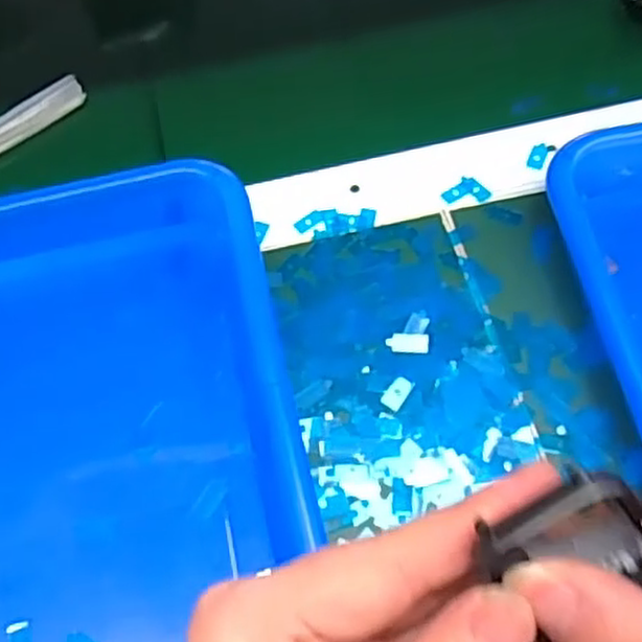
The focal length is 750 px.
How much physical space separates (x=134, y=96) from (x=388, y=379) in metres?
0.223

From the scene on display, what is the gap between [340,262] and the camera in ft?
1.159

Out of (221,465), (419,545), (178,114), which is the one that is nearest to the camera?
(419,545)

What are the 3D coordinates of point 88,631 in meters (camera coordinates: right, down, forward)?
(-0.087, 0.116, 0.279)

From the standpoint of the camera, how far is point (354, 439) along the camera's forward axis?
1.022 ft

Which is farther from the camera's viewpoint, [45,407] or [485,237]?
[485,237]

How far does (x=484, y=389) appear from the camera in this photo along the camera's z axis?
0.322 meters

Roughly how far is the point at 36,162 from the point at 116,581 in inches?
9.28

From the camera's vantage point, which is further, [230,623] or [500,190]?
[500,190]

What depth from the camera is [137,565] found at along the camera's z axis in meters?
0.290

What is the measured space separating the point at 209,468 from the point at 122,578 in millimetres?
53

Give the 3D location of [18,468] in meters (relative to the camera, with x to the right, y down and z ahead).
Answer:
(-0.127, 0.062, 0.309)

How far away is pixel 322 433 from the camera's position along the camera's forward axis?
0.312 m

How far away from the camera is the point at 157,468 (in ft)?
1.011

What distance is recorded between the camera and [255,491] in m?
0.296

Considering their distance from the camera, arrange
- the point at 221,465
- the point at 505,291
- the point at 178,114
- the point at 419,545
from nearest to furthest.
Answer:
the point at 419,545
the point at 221,465
the point at 505,291
the point at 178,114

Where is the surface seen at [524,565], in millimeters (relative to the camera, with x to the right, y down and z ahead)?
(45, 54, 175)

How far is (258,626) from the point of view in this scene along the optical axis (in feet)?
0.572

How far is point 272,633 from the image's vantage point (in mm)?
173

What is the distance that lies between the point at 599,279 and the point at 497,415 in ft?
0.226

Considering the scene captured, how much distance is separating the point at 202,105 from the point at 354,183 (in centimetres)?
24.1

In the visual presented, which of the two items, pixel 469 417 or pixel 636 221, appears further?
pixel 636 221

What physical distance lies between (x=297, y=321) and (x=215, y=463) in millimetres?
73
